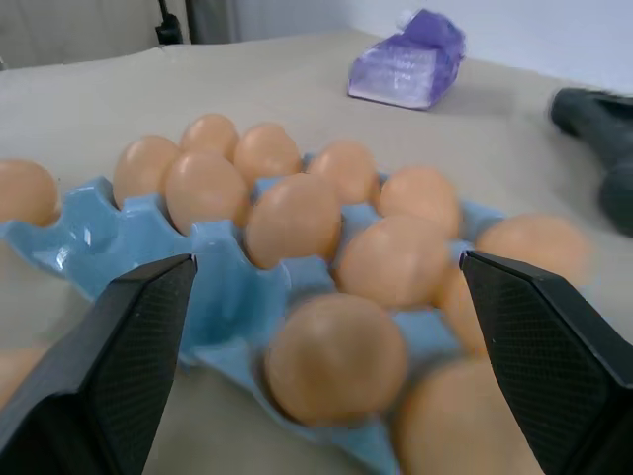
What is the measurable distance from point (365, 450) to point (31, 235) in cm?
17.2

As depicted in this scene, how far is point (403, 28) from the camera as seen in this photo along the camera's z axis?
1.637ft

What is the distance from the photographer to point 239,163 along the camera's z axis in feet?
0.735

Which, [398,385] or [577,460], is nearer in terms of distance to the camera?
[577,460]

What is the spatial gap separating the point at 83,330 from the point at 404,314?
10.4cm

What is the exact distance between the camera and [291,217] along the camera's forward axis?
161 mm

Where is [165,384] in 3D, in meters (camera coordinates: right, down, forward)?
(-0.030, 0.030, 0.080)

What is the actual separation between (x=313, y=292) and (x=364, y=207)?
2.34 inches

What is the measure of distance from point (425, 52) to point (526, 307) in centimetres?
44.2

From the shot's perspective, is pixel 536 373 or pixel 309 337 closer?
pixel 536 373

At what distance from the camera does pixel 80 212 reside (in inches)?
7.68

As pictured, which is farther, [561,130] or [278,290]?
[561,130]

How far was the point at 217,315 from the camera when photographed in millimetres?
158

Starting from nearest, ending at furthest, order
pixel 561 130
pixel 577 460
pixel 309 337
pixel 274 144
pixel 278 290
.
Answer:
pixel 577 460, pixel 309 337, pixel 278 290, pixel 274 144, pixel 561 130

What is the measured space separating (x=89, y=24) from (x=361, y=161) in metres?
0.962

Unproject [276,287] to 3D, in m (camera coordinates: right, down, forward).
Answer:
(-0.013, 0.020, 0.152)

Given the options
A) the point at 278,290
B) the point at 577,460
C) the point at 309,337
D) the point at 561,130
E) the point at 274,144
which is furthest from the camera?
the point at 561,130

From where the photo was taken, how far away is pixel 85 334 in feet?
0.204

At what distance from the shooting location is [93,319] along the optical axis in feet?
0.216

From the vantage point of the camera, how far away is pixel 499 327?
0.278 ft

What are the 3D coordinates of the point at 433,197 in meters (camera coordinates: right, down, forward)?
(0.054, -0.017, 0.171)

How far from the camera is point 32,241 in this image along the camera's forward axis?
0.178 meters

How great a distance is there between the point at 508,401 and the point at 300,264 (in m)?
0.090
